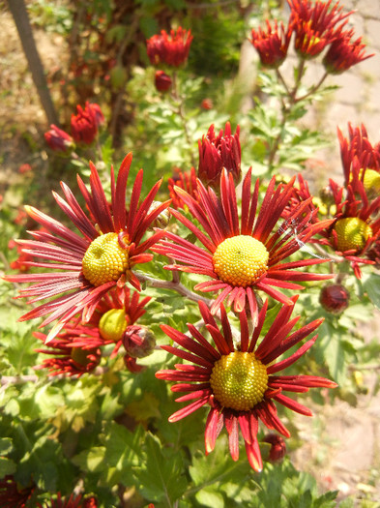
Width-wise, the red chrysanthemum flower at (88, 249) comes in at 0.06 metres.
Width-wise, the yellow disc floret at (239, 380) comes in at 0.02 metres.
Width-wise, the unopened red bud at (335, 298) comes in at 0.01 metres.
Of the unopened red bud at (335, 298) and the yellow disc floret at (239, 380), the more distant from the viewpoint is the unopened red bud.
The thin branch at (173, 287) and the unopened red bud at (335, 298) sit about 0.06 metres from each other.
